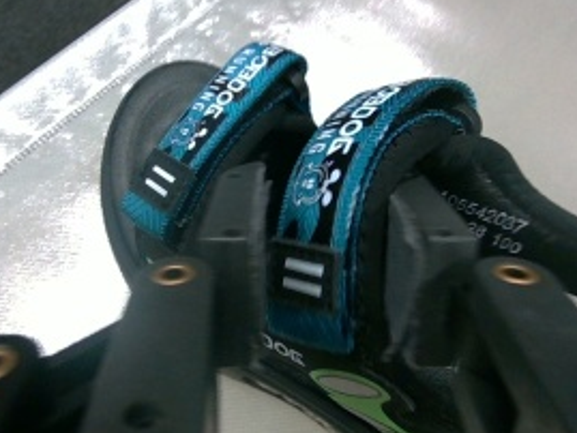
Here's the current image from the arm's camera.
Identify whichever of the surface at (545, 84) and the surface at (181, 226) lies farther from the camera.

surface at (545, 84)

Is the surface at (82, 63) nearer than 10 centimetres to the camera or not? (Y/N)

N

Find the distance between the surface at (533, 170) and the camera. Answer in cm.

18.1

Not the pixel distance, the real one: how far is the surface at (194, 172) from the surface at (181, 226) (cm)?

1.3

